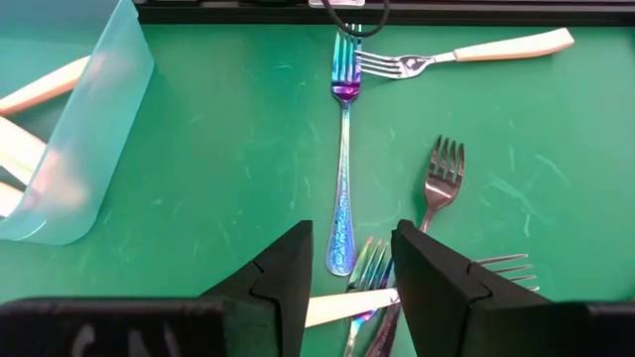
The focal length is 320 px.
[INFO] extra camera distance the iridescent fork near (341, 170) compared to the cream handle near (341, 307) (cm): 4
[INFO] extra camera distance the spot at pixel (572, 65) compared to the dark grey fork near (443, 178) (cm): 6
[INFO] extra camera distance the spot at pixel (189, 189) compared to the spot at pixel (83, 179) (cm): 3
[INFO] measured distance the iridescent fork near (341, 170) to the spot at pixel (572, 65) (cm): 25
[INFO] range to the spot at pixel (523, 226) (cm): 24
